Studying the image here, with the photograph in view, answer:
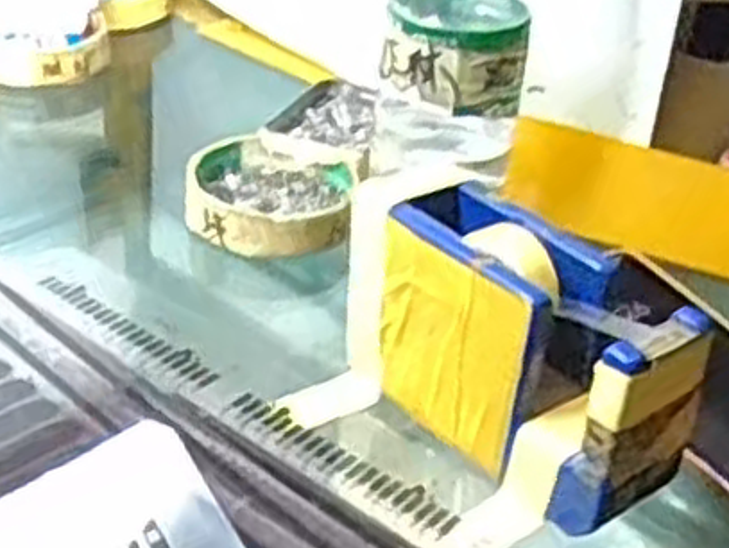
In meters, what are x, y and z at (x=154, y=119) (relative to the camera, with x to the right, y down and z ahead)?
(-0.159, -0.117, 0.912)

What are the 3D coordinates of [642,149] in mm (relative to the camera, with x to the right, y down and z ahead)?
(137, -61, 589)

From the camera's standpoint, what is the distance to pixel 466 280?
1.352 feet

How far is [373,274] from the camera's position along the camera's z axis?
0.449m

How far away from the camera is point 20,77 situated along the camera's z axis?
692 millimetres

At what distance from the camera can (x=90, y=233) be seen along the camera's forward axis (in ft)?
3.120

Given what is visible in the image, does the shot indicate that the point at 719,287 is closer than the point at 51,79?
Yes

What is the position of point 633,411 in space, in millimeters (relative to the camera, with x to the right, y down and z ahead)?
(85, 43, 374)

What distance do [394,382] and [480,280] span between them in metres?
0.070

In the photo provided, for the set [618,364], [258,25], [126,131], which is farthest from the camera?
[126,131]

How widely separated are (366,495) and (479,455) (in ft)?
0.149

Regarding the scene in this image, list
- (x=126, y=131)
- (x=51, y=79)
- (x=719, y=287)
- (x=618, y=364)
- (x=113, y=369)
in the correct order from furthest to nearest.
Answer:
(x=126, y=131) > (x=51, y=79) > (x=719, y=287) > (x=113, y=369) > (x=618, y=364)

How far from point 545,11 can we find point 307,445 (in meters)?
0.290

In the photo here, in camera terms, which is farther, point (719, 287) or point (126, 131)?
point (126, 131)

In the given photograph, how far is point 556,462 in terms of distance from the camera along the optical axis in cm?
40.5

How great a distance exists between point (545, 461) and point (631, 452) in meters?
0.031

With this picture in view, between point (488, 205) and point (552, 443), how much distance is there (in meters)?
0.097

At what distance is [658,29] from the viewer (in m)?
0.556

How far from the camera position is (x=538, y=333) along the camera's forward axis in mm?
398

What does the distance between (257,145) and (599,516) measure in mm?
295

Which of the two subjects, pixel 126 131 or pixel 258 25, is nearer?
pixel 258 25

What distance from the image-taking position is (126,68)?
2.945 feet

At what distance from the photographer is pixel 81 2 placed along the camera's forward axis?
73.9 centimetres
